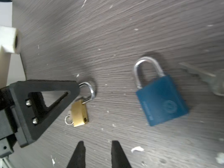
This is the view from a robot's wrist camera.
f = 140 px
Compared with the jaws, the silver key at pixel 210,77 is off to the right.
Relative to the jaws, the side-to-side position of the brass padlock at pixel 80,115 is 1 inch to the left.
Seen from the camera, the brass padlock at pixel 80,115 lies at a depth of 8 inches.
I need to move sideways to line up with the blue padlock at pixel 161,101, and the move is 2 inches to the right.
